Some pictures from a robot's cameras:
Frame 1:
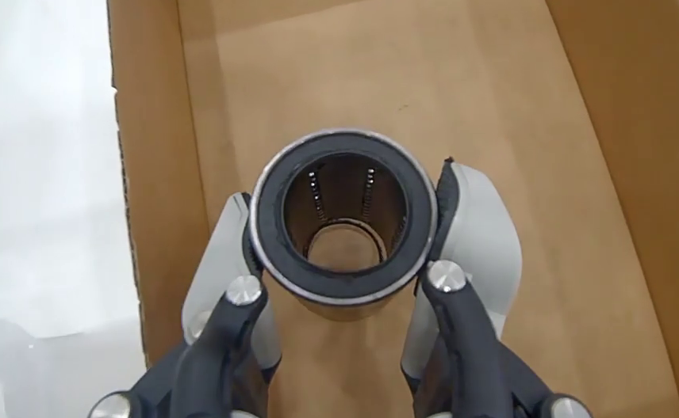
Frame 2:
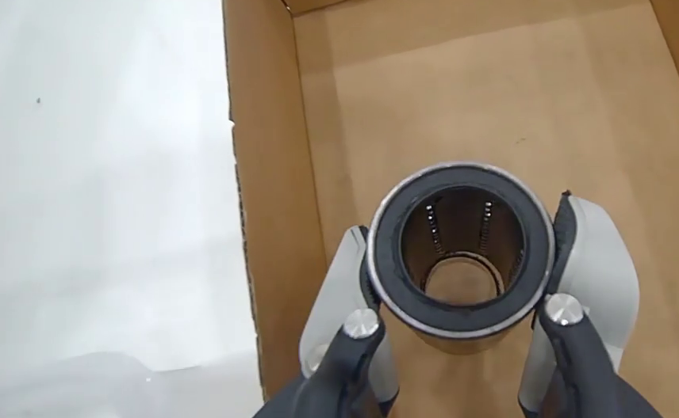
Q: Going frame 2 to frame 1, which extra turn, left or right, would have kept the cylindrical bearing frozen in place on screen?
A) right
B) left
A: B)
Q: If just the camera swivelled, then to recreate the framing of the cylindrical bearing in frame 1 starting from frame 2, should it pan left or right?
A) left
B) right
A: B)
